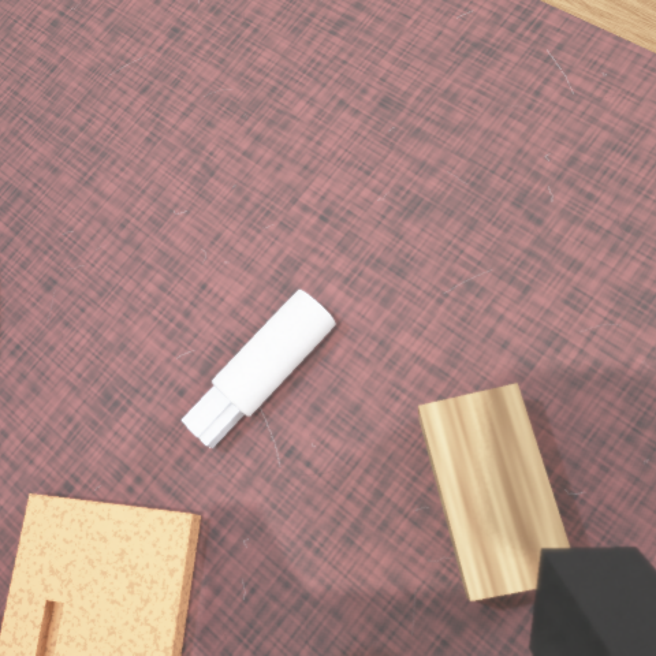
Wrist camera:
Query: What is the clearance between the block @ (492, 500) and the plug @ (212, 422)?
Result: 3.8 centimetres
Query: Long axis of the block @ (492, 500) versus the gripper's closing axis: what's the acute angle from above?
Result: 80°
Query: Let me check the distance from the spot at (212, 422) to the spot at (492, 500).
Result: 8.4 centimetres
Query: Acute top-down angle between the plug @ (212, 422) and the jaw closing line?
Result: 45°
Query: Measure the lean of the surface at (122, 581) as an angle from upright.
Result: 90°
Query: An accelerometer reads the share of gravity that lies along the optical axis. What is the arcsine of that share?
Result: 71°
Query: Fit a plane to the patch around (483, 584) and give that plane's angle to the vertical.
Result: 90°
